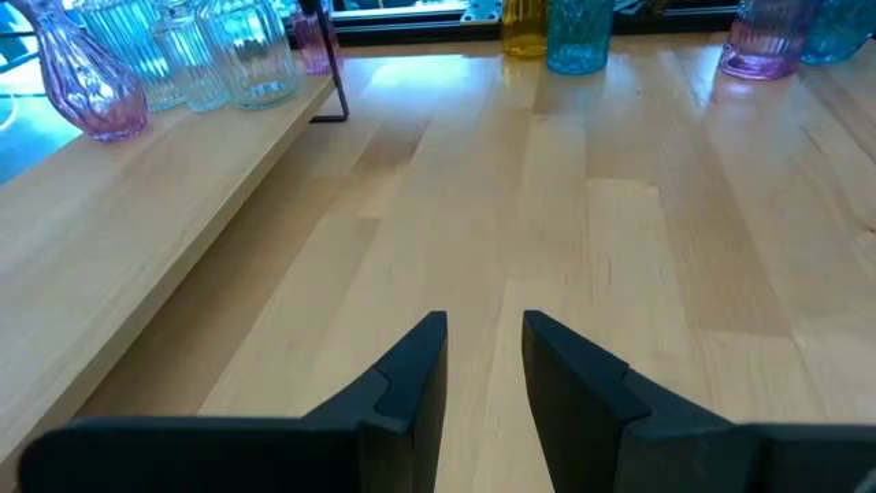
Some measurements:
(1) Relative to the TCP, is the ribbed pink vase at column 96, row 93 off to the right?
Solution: No
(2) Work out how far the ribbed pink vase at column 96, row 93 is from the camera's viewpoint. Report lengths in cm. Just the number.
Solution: 32.6
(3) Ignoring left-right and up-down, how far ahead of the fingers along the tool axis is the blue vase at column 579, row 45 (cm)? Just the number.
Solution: 38.8
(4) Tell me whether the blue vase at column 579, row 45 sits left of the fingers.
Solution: No
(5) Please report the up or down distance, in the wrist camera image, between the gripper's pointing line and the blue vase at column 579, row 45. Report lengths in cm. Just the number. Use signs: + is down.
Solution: -9.8
